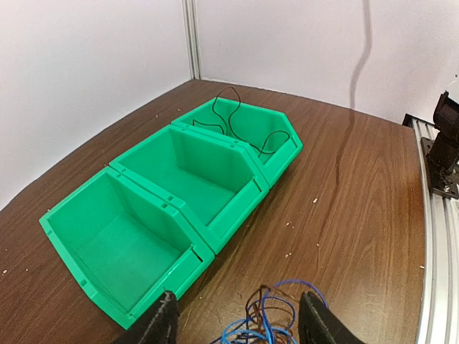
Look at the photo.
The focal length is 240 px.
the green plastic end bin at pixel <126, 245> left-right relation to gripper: left
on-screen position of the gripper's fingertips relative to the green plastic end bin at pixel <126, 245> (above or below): below
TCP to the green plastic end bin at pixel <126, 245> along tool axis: 16.3 centimetres
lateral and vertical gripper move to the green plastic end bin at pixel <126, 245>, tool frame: left by 14.7 centimetres; down by 11.2 centimetres
